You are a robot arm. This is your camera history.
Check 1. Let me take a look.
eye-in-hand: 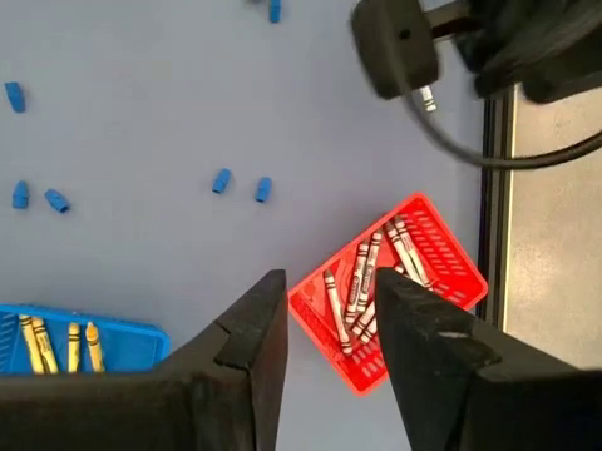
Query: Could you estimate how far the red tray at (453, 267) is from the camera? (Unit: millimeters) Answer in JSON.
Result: {"estimate_mm": 385}
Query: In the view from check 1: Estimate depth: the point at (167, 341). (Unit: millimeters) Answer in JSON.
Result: {"estimate_mm": 326}
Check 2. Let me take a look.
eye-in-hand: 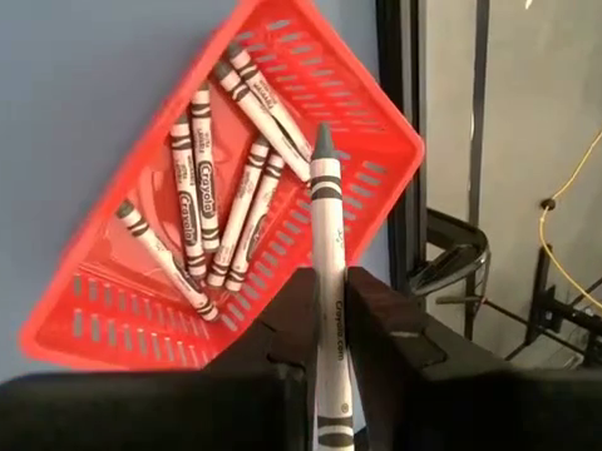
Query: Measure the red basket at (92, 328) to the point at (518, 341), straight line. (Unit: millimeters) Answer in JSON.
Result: {"estimate_mm": 2904}
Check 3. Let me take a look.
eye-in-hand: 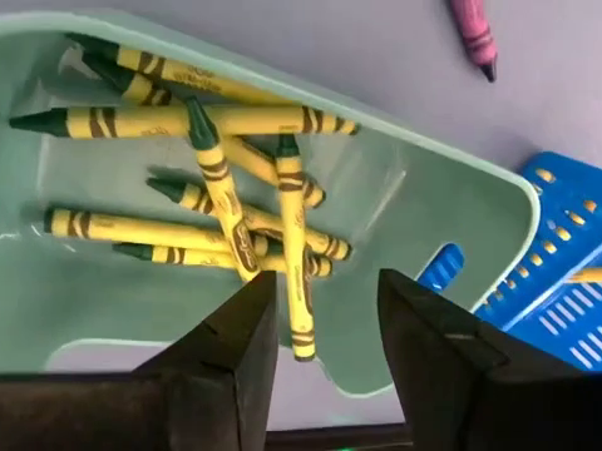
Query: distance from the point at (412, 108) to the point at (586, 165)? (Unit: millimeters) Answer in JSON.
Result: {"estimate_mm": 80}
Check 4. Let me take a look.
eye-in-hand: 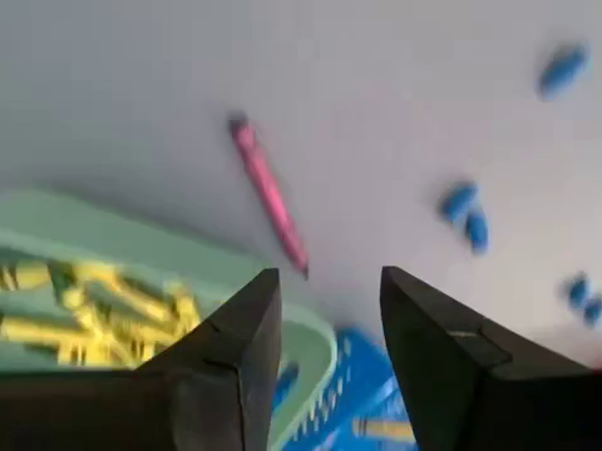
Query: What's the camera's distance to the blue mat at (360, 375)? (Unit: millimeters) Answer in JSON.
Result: {"estimate_mm": 224}
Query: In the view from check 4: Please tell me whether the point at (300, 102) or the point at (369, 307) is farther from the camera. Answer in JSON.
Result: {"estimate": "point at (369, 307)"}
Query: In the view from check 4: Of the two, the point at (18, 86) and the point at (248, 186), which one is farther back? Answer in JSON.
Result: {"estimate": "point at (248, 186)"}
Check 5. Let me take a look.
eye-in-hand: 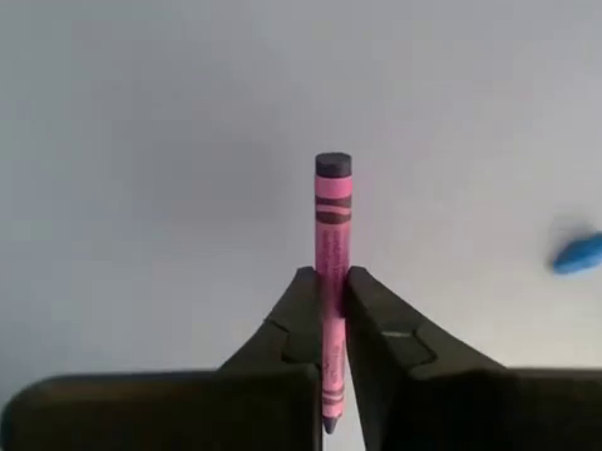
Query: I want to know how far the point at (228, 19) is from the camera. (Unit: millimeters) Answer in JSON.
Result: {"estimate_mm": 106}
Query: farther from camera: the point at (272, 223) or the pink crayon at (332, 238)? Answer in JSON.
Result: {"estimate": "point at (272, 223)"}
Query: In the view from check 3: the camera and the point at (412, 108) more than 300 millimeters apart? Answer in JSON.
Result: {"estimate": false}
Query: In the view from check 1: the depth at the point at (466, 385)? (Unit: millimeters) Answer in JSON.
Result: {"estimate_mm": 61}
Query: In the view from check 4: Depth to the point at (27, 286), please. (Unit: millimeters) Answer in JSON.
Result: {"estimate_mm": 169}
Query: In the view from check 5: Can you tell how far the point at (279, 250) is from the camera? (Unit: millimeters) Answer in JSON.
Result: {"estimate_mm": 138}
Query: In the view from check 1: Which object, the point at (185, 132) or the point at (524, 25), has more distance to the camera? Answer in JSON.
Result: {"estimate": "point at (185, 132)"}
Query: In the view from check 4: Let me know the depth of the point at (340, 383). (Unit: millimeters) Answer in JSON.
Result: {"estimate_mm": 228}
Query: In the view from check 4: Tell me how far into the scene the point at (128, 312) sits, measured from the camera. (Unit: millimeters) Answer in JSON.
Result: {"estimate_mm": 190}
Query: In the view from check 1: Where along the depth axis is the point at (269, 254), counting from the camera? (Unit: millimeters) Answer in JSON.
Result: {"estimate_mm": 393}
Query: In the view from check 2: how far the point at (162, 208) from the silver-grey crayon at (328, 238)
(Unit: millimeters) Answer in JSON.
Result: {"estimate_mm": 118}
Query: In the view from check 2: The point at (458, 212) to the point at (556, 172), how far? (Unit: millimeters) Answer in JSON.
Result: {"estimate_mm": 742}
